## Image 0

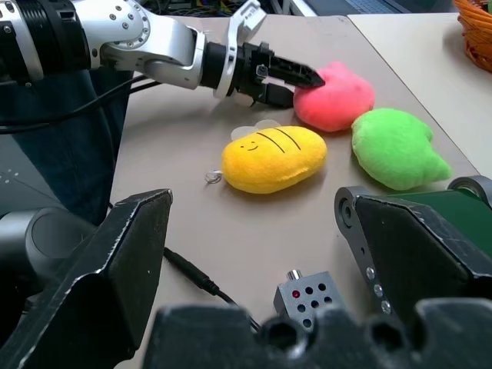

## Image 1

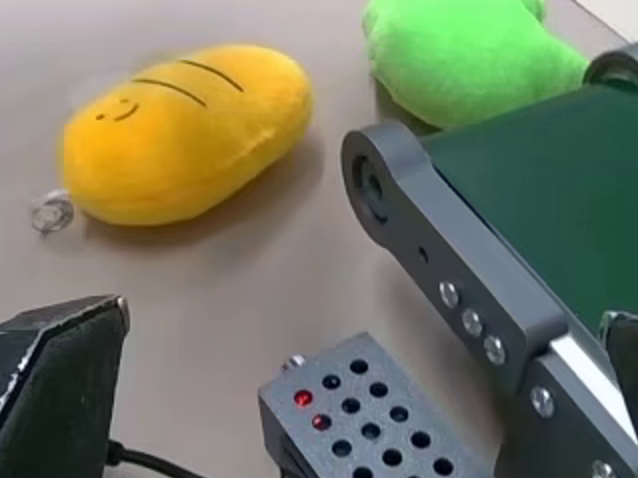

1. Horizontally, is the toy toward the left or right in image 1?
Left
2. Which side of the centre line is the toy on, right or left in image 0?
Right
